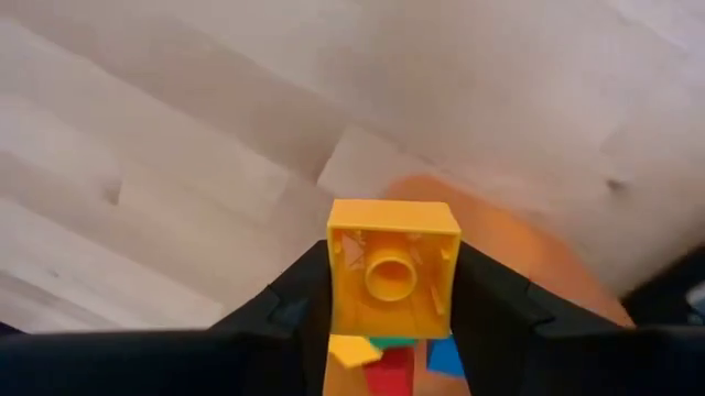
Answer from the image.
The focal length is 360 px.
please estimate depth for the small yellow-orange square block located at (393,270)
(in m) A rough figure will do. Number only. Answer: 0.09
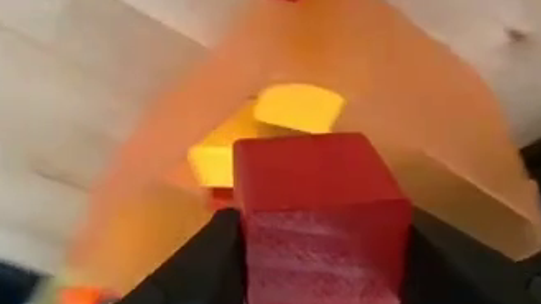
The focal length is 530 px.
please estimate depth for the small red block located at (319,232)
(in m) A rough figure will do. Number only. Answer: 0.09
